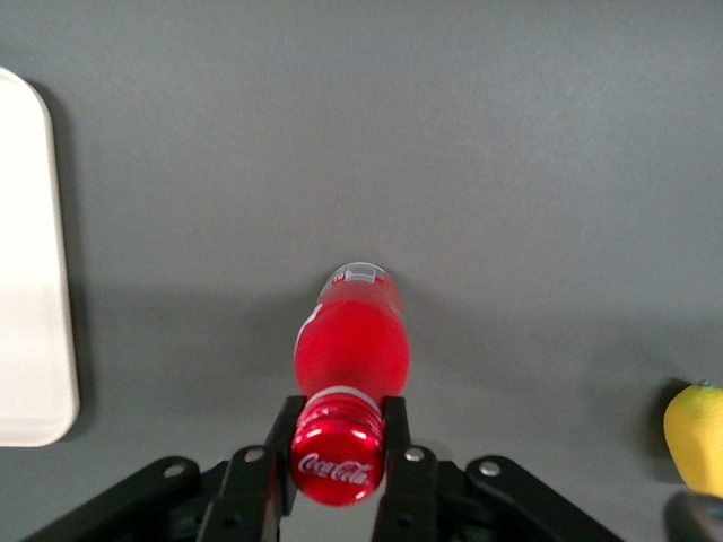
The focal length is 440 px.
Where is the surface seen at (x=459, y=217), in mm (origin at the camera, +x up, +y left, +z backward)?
(35, -60, -281)

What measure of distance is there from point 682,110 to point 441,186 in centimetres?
15.7

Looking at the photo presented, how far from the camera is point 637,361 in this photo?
0.979ft

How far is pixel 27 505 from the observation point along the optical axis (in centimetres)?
32.1

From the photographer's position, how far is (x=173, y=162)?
0.908 ft

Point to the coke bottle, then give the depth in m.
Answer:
(351, 344), 0.175 m

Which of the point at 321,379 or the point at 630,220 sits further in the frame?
the point at 630,220

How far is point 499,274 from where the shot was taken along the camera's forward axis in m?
0.288

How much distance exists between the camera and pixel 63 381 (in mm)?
300

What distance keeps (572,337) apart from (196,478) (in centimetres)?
26.2

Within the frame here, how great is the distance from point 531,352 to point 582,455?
0.089 m

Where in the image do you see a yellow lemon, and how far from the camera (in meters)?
(695,434), 0.277 meters

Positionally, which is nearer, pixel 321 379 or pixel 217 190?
pixel 321 379

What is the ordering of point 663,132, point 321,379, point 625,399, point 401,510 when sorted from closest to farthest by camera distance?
point 401,510 → point 321,379 → point 663,132 → point 625,399

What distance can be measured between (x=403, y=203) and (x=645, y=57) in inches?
6.75

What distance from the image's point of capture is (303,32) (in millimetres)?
262

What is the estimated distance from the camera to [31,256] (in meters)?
0.282

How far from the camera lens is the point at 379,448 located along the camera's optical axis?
126 mm

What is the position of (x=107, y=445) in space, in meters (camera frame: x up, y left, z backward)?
(-0.126, 0.187, -0.312)
